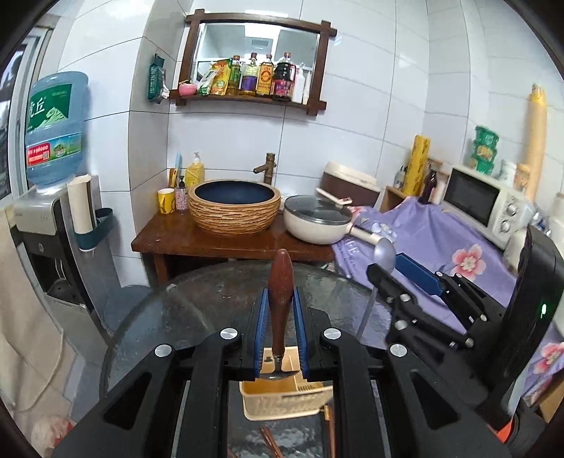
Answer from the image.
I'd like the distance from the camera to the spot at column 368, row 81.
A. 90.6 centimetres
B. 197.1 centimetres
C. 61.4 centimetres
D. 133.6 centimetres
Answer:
A. 90.6 centimetres
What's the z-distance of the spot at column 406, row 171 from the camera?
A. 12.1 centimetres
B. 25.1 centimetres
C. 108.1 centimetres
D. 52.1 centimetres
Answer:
C. 108.1 centimetres
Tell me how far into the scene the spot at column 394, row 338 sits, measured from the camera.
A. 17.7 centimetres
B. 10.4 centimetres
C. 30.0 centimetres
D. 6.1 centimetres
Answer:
B. 10.4 centimetres
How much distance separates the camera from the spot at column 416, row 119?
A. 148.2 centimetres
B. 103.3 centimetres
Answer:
B. 103.3 centimetres
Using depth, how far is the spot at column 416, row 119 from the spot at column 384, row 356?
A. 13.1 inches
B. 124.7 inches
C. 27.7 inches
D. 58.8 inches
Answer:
D. 58.8 inches
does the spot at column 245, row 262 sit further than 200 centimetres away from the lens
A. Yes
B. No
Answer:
B. No
